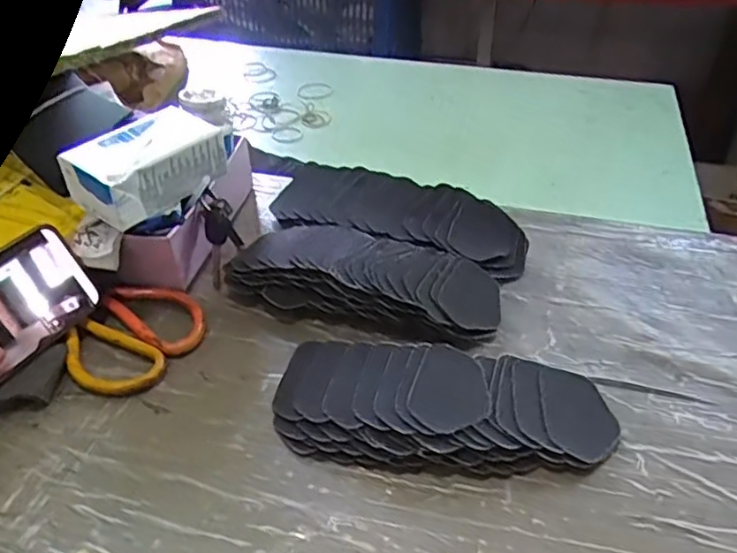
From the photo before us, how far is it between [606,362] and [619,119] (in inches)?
18.99

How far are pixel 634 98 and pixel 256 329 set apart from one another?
68.7cm

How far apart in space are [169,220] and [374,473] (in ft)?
0.761

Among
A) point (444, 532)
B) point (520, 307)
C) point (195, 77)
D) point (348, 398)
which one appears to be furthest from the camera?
point (195, 77)

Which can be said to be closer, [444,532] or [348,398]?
[444,532]

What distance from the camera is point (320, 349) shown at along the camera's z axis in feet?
1.520

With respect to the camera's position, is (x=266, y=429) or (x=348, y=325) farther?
(x=348, y=325)

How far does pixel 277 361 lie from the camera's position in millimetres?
466

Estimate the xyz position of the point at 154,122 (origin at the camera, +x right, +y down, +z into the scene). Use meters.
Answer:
(-0.168, -0.121, 0.487)

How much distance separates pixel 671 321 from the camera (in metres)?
0.496

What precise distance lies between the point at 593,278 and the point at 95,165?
1.317ft

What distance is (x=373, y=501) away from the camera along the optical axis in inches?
15.14

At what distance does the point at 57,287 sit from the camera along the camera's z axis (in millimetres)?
466

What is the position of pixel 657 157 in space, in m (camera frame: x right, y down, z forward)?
(0.366, -0.150, 0.788)

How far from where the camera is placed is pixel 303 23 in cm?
142.5

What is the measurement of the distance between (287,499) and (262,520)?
1.9cm

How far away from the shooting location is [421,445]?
1.276 feet

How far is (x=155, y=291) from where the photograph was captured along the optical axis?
50.4 centimetres

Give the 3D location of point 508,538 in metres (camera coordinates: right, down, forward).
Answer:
(0.082, 0.153, 0.365)

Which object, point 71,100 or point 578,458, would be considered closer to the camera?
point 578,458

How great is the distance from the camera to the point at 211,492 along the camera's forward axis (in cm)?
39.0

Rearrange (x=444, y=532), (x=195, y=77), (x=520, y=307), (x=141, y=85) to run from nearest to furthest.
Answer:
(x=444, y=532)
(x=520, y=307)
(x=141, y=85)
(x=195, y=77)

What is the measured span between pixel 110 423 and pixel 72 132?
0.234 m
